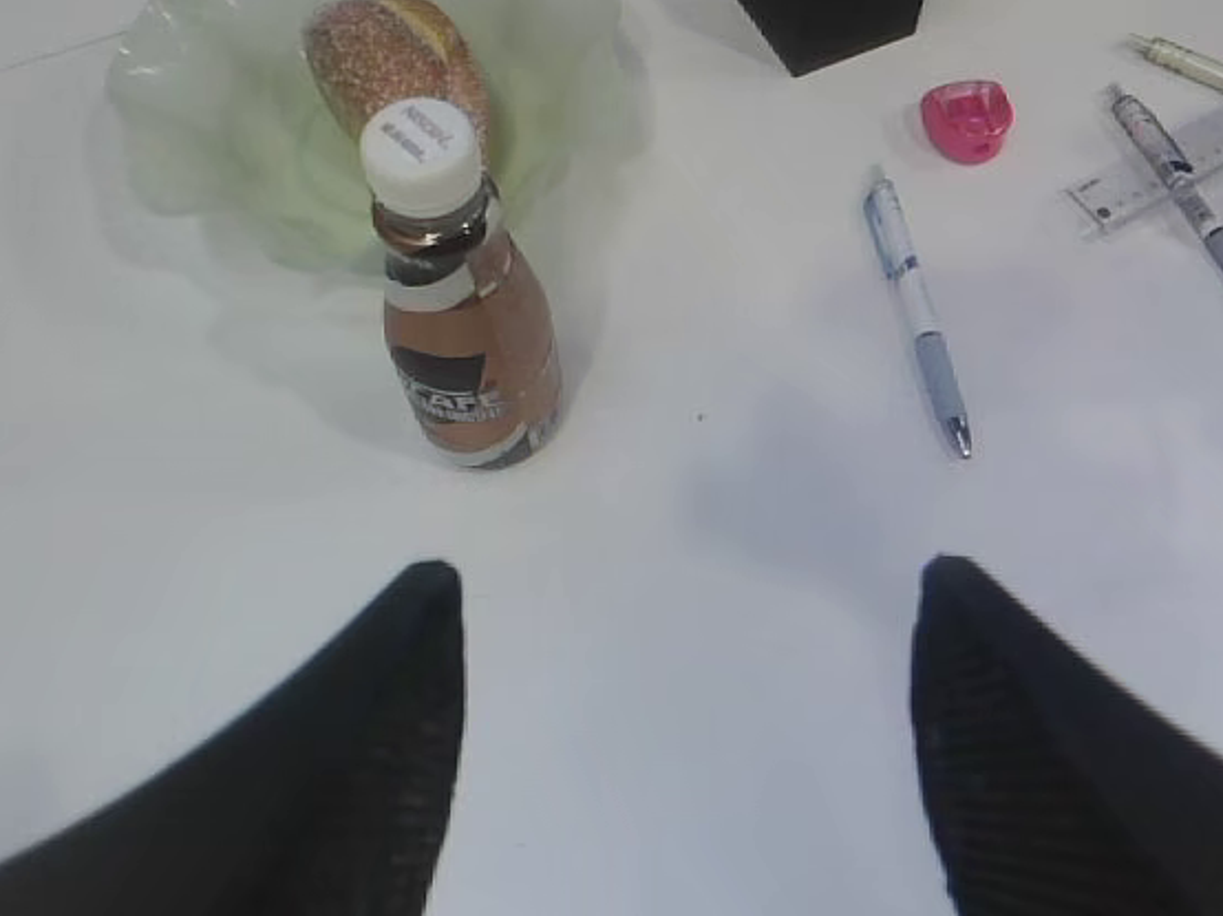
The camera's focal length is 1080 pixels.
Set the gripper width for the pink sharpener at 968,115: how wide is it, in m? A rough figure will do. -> 0.04 meters
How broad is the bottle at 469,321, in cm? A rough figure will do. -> 5 centimeters
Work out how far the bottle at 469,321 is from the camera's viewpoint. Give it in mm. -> 344 millimeters
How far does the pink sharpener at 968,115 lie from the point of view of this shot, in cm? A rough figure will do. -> 50 centimeters
